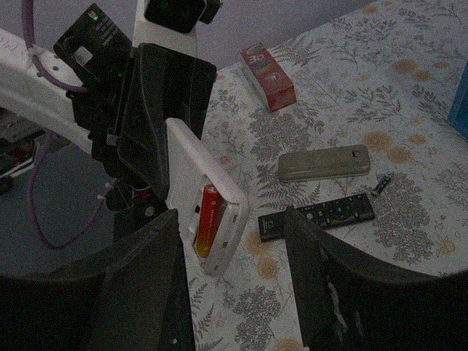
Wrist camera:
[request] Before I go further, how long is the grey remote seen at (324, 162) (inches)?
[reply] 5.1 in
